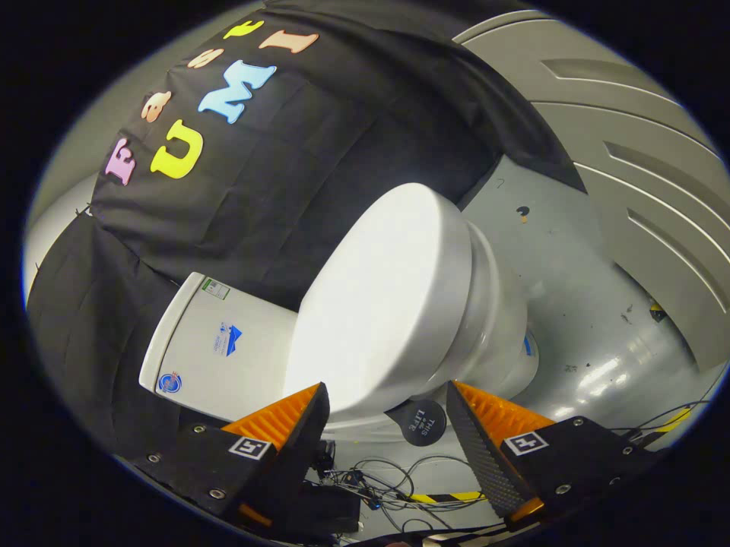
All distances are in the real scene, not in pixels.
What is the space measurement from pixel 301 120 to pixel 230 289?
2.619 feet

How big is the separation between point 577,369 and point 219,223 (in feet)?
4.442

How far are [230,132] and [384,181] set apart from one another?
2.444 feet

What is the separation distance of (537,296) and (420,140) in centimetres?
82.2

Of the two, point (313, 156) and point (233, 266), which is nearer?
point (313, 156)

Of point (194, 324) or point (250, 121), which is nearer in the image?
point (194, 324)

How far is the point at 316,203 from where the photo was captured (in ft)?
3.256

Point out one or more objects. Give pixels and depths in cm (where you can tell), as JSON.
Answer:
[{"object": "round black disc", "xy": [423, 422]}, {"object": "black-and-yellow tape strip", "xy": [448, 497]}, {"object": "grey glossy floor", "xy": [582, 304], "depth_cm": 37.9}, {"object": "white tank", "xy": [219, 346], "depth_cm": 43.2}, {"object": "grey panelled wall", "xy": [657, 175]}, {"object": "bowl", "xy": [498, 319]}]

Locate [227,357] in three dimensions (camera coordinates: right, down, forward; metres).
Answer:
(-0.284, 0.189, 0.425)

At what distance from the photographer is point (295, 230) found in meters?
1.043

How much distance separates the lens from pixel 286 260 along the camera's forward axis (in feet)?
3.619

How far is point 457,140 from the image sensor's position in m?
0.875

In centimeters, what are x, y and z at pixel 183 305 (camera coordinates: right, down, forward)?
(-40.4, 7.3, 44.0)

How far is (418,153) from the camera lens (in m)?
0.905

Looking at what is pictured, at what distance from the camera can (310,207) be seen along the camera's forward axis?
3.278 ft

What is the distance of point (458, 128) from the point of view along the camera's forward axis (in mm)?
846

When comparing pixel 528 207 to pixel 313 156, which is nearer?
pixel 528 207

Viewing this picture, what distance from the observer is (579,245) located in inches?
17.46
